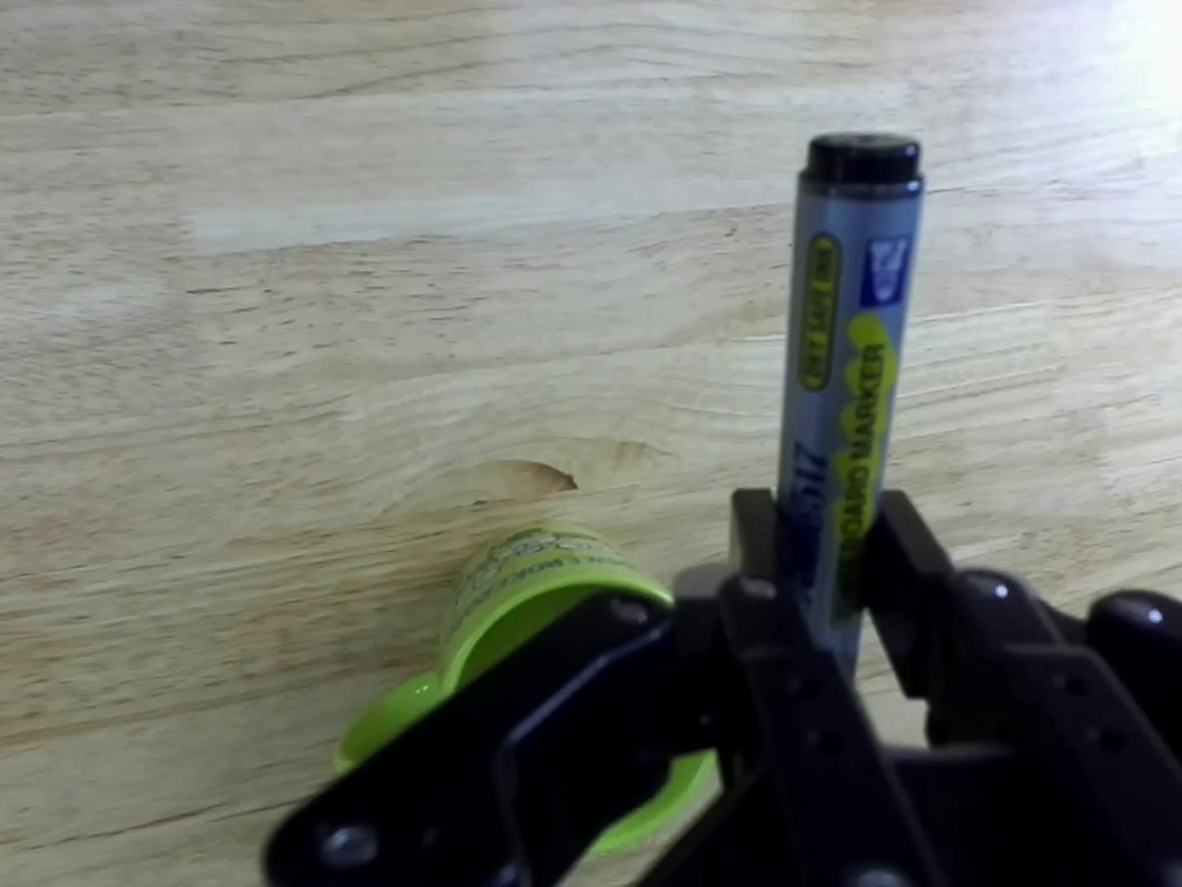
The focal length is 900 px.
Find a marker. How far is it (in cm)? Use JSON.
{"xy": [858, 198], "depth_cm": 12.7}
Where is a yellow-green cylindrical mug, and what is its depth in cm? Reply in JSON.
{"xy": [541, 568], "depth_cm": 27.3}
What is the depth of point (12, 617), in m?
0.312
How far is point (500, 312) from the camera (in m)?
0.342
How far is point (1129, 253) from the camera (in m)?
0.404
